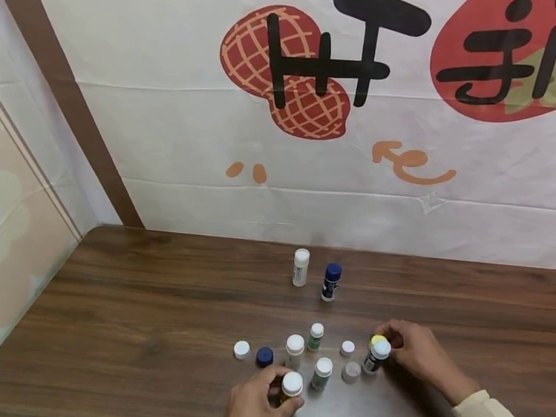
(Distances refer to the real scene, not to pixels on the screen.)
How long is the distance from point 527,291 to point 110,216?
85.6cm

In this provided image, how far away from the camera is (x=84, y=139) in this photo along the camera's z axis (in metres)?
0.598

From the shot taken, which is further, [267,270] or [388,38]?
[267,270]

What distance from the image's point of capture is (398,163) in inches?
22.47

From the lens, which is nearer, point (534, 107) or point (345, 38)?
point (345, 38)

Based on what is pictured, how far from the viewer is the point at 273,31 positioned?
0.435 m

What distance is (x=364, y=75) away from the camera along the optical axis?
470mm

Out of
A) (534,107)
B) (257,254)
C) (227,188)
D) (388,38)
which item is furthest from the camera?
(257,254)

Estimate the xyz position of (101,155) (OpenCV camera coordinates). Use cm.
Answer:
(-29.5, -10.0, 61.9)

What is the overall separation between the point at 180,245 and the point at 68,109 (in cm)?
33.8

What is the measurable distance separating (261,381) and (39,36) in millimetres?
552

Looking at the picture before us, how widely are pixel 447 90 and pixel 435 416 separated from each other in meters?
0.514

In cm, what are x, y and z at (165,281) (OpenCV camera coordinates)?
(-20.7, 15.1, 68.2)

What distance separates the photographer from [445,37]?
0.422m

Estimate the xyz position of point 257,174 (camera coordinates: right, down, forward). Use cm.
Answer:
(-3.5, -6.5, 61.2)

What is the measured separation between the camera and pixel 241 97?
1.652 feet

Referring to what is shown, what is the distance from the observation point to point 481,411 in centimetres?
40.4

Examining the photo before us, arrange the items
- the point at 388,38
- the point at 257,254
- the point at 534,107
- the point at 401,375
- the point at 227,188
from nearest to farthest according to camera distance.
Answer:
1. the point at 388,38
2. the point at 534,107
3. the point at 401,375
4. the point at 227,188
5. the point at 257,254

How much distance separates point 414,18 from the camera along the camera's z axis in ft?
1.342

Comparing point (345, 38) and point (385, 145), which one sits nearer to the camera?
point (345, 38)

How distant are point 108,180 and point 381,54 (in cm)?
52.0

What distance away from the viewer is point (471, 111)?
490mm

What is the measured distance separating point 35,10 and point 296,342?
0.571 m
